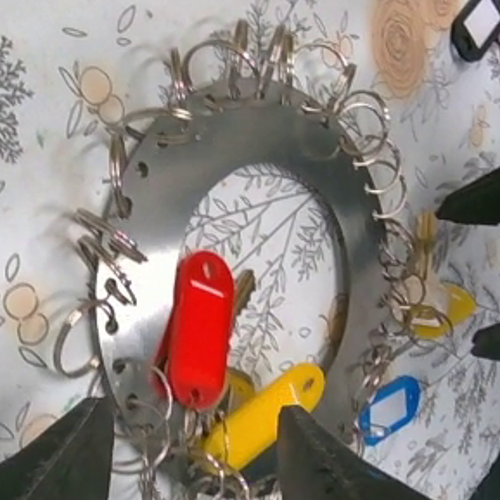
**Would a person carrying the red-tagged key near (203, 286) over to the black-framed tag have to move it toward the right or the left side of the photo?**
right

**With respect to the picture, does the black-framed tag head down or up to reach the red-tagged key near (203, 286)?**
down

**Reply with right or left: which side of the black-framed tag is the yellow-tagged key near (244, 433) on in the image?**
left

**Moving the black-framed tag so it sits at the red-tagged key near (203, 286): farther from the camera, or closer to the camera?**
closer

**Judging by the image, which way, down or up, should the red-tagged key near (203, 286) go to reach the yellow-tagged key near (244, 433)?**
down

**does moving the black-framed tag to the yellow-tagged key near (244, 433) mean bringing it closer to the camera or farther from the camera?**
closer

